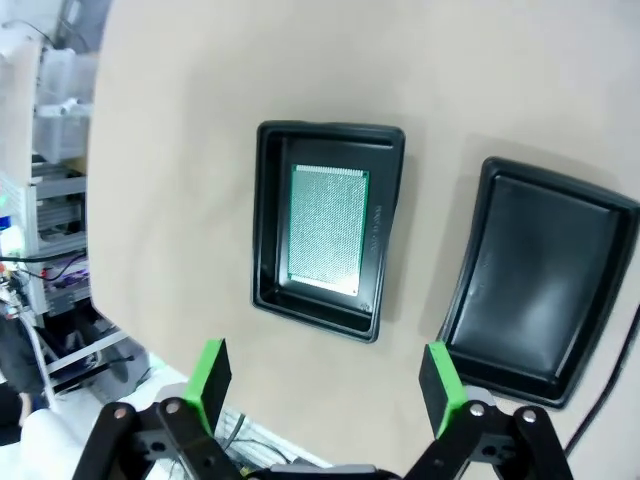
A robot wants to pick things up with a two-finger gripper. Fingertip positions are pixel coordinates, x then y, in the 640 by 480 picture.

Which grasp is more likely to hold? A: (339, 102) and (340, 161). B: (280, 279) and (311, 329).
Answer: A

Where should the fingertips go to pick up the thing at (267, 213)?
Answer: [[252, 188], [295, 199]]

